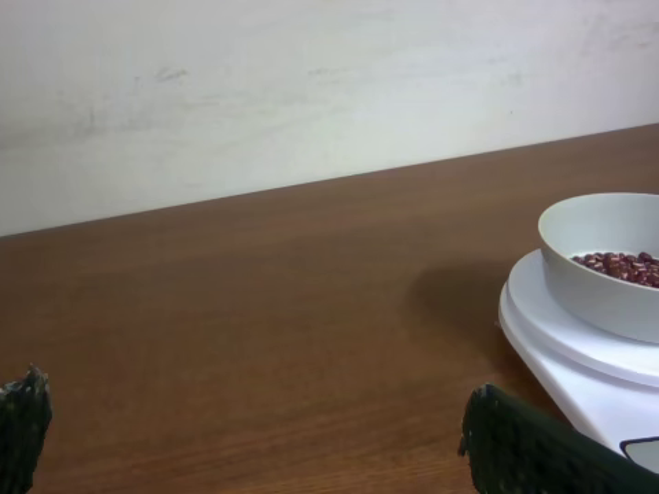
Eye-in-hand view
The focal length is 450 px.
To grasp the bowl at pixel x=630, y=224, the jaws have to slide right.
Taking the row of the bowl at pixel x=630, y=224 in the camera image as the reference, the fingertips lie below it.
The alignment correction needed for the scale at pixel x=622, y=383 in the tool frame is 20.4 centimetres to the right and 10.8 centimetres down.
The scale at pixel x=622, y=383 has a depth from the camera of 25.1 centimetres.
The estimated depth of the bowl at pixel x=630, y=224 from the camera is 31.3 centimetres.
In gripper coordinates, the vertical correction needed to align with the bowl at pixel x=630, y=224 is 5.1 centimetres down.
